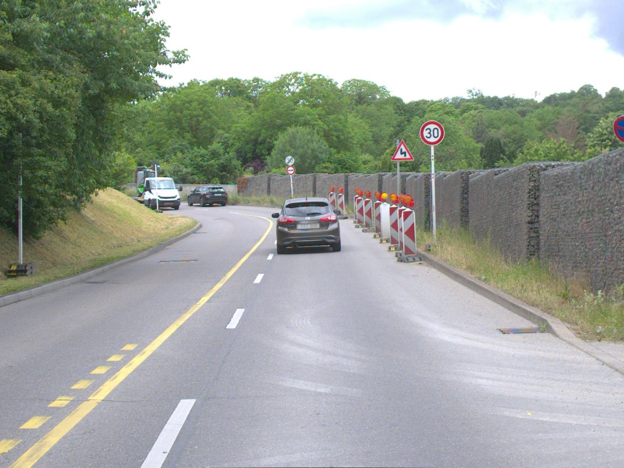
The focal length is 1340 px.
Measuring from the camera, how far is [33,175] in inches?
1055

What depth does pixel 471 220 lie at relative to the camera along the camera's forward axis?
108 feet

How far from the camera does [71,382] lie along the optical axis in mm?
11668

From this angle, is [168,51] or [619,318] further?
[168,51]

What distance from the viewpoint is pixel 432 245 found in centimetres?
3504

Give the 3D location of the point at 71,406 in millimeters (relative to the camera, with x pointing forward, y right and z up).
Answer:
(10279, -1848, -1317)

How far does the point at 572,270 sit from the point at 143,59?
1378 cm

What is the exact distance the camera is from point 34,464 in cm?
800

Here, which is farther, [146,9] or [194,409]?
[146,9]

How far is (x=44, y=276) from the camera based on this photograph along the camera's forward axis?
89.6ft

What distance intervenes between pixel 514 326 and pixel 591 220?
10.2 feet

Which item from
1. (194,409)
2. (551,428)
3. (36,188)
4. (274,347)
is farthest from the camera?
(36,188)

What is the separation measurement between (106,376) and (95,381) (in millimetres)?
309

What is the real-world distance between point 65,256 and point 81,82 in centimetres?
756

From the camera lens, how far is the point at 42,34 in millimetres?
26299

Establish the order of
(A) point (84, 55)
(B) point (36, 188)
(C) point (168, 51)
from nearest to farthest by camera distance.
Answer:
(B) point (36, 188) < (A) point (84, 55) < (C) point (168, 51)

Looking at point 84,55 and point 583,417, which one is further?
point 84,55

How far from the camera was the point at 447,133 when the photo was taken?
3207 centimetres

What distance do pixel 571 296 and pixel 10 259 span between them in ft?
47.9

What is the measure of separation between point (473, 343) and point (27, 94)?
45.0ft

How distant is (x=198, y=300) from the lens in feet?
70.7

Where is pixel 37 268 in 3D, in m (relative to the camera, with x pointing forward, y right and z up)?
(27.53, -5.65, -0.71)

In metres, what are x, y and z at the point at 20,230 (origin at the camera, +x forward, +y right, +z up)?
(32.46, -7.09, 0.09)
